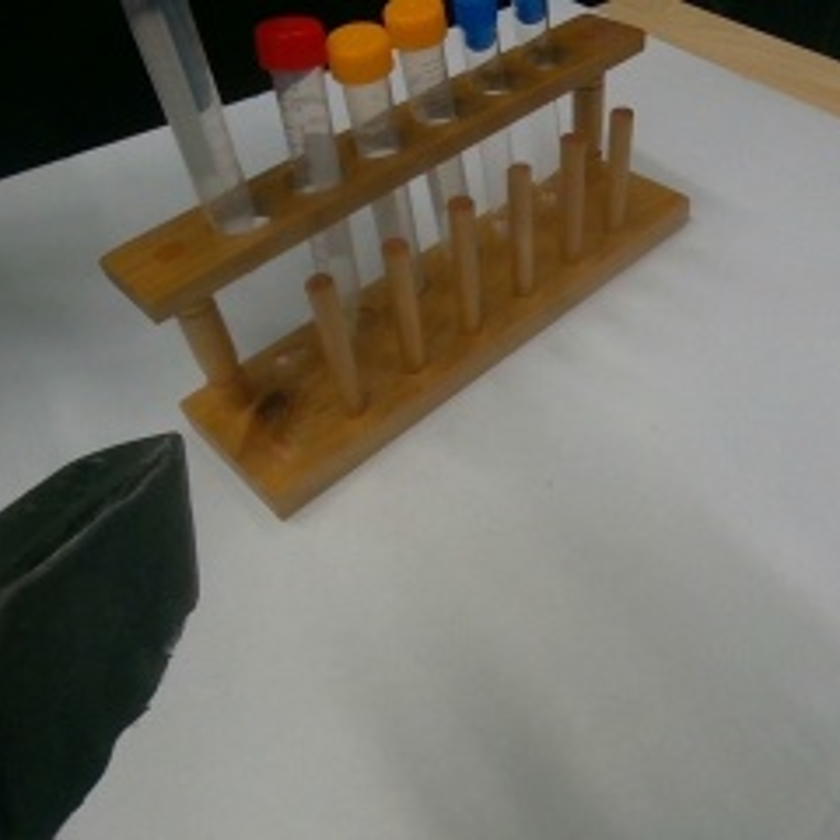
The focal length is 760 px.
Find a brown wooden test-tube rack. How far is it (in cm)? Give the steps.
Position in the image: (299, 411)
Edge pixels: (207, 379), (629, 137)
Span in pixels = sqrt((629 - 207)^2 + (379 - 137)^2) = 486 px
Physical span: about 19.3 cm
Distance = focal length * physical span / span in pixels = 760 * 19.3 / 486 = 30.2 cm
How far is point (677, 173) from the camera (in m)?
0.404
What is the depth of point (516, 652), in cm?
23.2
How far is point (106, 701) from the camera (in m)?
0.068
